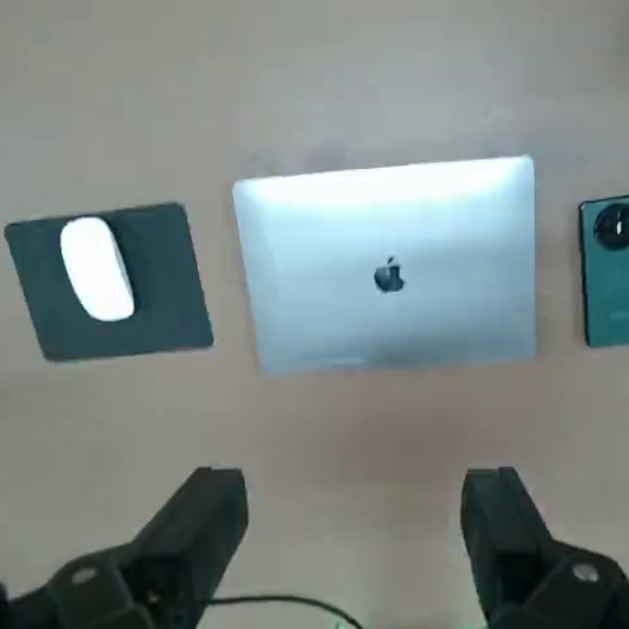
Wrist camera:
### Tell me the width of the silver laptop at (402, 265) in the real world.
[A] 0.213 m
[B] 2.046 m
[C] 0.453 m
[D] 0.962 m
A

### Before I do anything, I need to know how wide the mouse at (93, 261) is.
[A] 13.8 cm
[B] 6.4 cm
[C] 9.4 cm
B

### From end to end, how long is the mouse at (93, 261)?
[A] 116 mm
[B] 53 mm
A

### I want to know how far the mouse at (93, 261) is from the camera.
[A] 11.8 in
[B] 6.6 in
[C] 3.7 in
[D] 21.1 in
D

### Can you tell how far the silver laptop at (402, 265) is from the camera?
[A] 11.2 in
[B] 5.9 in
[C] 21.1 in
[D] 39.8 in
C

